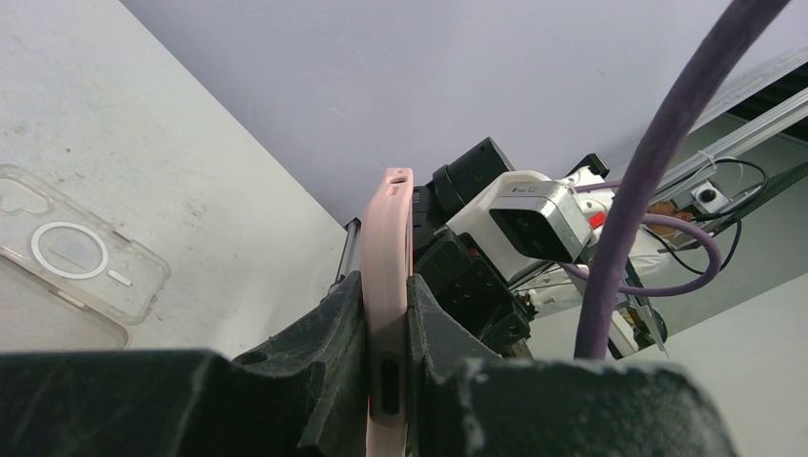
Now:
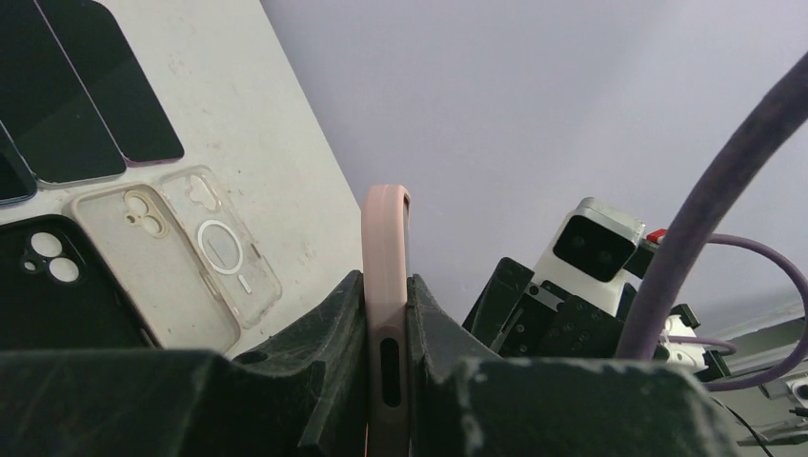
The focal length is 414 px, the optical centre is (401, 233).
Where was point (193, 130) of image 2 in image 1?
out of view
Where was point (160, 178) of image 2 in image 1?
out of view
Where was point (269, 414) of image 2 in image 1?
on the gripper
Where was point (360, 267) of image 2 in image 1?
[268, 200]
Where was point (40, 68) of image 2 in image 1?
out of view
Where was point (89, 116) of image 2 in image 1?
out of view
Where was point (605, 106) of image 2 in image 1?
out of view
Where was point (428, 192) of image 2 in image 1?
[320, 97]
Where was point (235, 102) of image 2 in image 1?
[29, 60]
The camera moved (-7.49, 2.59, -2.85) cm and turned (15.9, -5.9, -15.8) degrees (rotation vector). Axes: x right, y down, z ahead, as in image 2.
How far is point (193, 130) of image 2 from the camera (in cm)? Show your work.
Same point in image 1: out of view, so can't triangulate
Depth by eye ~ 41.9 cm
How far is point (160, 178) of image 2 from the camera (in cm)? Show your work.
Same point in image 1: out of view, so can't triangulate
Depth by eye ~ 34.1 cm
